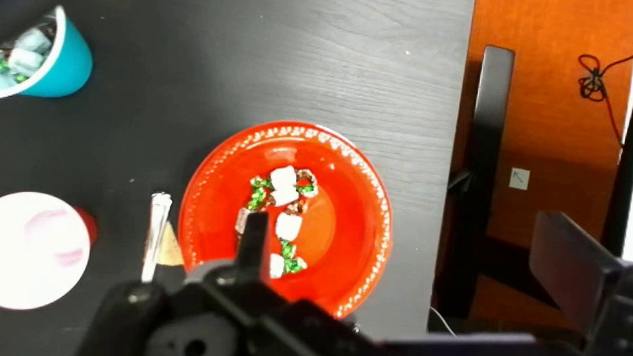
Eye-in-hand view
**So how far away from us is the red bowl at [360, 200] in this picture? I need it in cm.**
42.2

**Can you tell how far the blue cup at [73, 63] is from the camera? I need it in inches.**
14.4

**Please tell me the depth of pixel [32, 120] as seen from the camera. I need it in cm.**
41.8

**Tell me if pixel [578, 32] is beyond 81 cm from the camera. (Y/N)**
Y

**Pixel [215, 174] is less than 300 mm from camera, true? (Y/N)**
N

